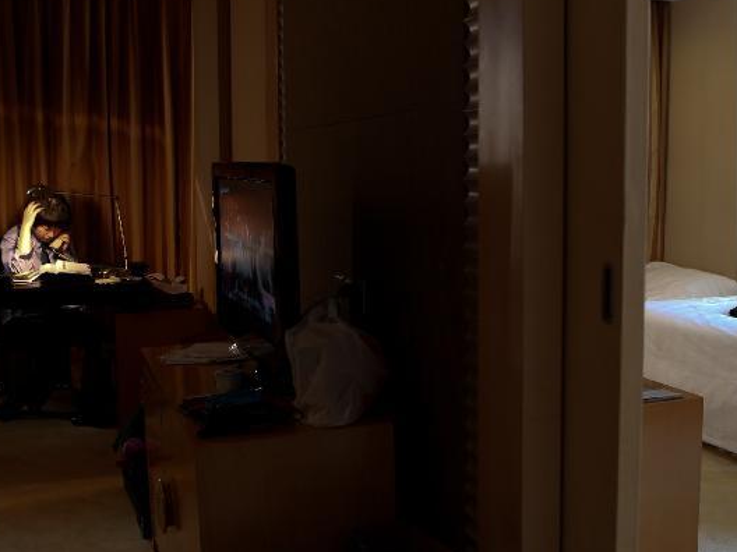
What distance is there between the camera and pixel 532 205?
1.61 metres

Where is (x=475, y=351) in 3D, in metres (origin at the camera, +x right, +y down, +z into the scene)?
(0.22, 0.15, 1.83)

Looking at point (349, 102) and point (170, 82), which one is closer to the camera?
point (349, 102)

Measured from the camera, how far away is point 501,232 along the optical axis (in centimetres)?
167

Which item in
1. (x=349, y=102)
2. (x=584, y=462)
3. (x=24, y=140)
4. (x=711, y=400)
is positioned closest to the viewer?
(x=584, y=462)

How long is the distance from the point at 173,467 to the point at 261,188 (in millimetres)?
743

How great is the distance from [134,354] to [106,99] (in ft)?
5.79

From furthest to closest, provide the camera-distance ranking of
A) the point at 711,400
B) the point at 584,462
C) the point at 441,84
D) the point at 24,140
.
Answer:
1. the point at 24,140
2. the point at 711,400
3. the point at 441,84
4. the point at 584,462

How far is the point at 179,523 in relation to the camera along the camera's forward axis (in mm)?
2323

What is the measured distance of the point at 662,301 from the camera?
4551 millimetres

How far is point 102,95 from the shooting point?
520cm

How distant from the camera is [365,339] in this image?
2.19 m

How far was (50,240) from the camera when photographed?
15.8ft

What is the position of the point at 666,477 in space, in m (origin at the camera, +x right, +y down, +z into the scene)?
(0.69, 0.47, 2.06)

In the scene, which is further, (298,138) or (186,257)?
(186,257)

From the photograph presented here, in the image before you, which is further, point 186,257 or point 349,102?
point 186,257

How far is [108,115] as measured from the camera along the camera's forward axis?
206 inches

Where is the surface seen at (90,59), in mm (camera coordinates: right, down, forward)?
(-1542, -1212, 5176)

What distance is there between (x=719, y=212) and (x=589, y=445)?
4.13 metres

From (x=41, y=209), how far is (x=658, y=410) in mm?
3707

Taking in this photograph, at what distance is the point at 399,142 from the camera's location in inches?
84.8

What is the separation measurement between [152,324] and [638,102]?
10.0 ft

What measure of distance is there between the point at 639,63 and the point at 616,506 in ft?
2.49
